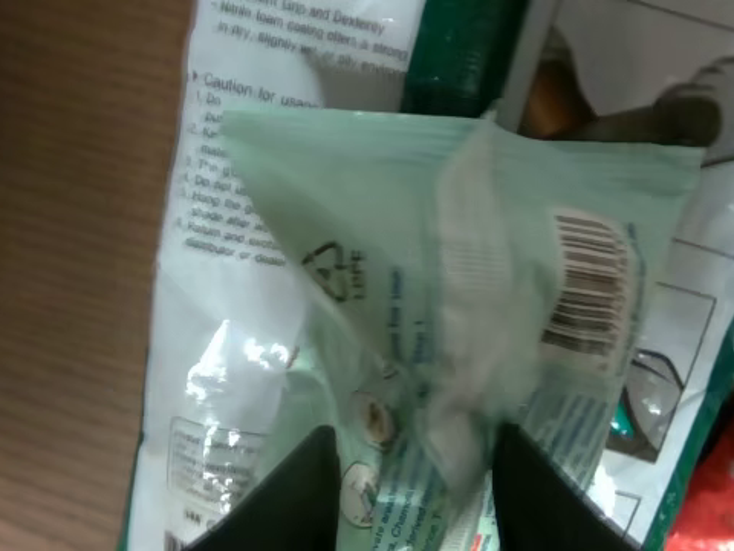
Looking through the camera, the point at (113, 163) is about 0.128 m away.
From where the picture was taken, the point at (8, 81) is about 0.127 m away.
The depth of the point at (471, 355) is 0.080 m.
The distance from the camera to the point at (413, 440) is 0.083 m.
